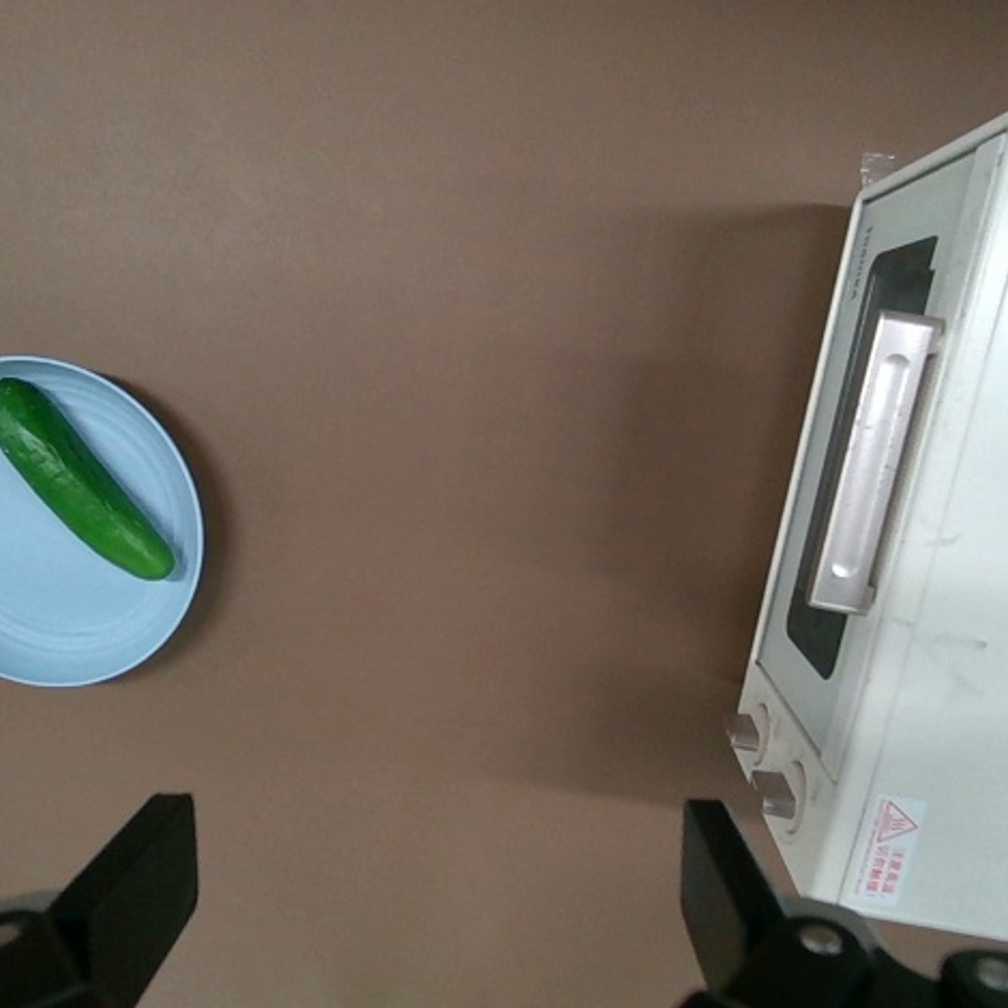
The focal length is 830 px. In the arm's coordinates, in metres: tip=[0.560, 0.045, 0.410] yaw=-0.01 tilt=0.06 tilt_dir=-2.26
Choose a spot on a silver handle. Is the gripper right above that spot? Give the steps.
Silver handle: at (906, 337)
Spot straight below the gripper: (517, 488)
Error right in the image ≈ 0.175 m
Error up in the image ≈ 0.089 m
Image right, in the arm's axes = (cos(yaw), sin(yaw)) = (cos(-0.01), sin(-0.01)) = (1.000, -0.010)
Image up, in the arm's axes = (-sin(yaw), cos(yaw)) = (0.010, 1.000)
Move = error right · image right + error up · image up = 0.175 · (1.000, -0.010) + 0.089 · (0.010, 1.000) = (0.176, 0.087) m
Goal = tip + move = (0.560, 0.045) + (0.176, 0.087) = (0.736, 0.132) m
Length of the move = √(0.176² + 0.087²) = 0.196 m
Lined up (within 0.02 m)? 0.196 ≥ 0.02, so no
